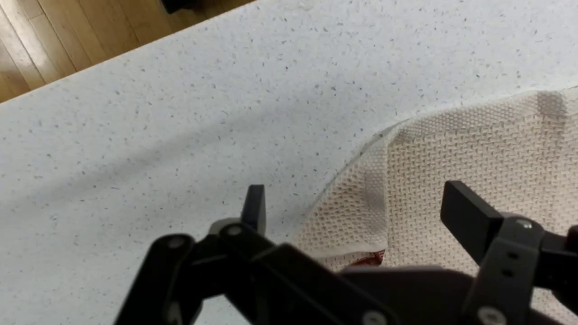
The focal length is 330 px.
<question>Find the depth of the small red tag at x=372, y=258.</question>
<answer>I'd estimate 282 millimetres.</answer>
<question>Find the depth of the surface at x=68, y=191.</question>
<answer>I'd estimate 269 millimetres.</answer>
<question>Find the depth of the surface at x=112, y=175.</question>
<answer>I'd estimate 264 millimetres.</answer>
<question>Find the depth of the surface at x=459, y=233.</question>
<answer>I'd estimate 144 millimetres.</answer>
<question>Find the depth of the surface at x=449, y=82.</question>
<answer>I'd estimate 241 millimetres.</answer>
